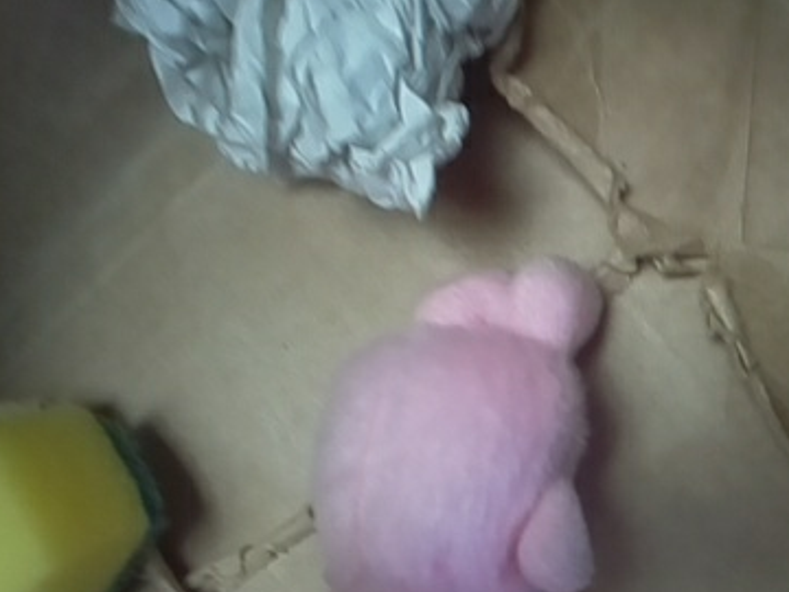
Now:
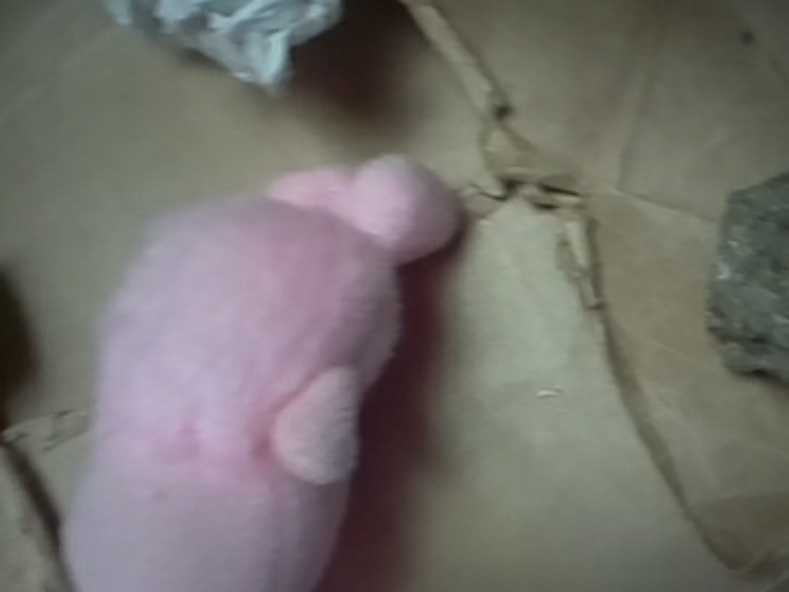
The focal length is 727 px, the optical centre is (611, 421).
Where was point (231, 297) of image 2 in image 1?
[457, 438]
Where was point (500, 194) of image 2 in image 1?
[633, 269]
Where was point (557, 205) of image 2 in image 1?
[693, 272]
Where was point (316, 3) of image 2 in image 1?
[449, 122]
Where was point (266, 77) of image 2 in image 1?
[414, 203]
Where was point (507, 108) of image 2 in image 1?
[627, 188]
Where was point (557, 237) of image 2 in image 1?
[701, 305]
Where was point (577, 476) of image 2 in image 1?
[750, 523]
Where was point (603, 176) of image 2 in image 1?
[728, 234]
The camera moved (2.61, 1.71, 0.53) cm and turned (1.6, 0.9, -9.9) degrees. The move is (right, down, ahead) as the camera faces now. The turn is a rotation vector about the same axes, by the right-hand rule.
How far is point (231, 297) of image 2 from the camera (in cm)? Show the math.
In image 1: (457, 438)
Lens distortion: too large to triangulate
Depth ≈ 9.1 cm
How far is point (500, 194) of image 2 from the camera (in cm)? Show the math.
In image 1: (633, 269)
Lens distortion: small
With the camera's turn undone = (633, 269) rotated by (-1.6, -0.9, 9.9) degrees = (645, 295)
Shift in x = 645 - 500 = 145 px
Pixels from centre = 645 - 611 = 34 px
Depth = (focal length · move right - pixels from centre · move ahead) / shift = (727 · 2.61 - 34 · 0.53) / 145 = (1897.47 - 18.02) / 145 = 1879.45 / 145 = 13.0 cm
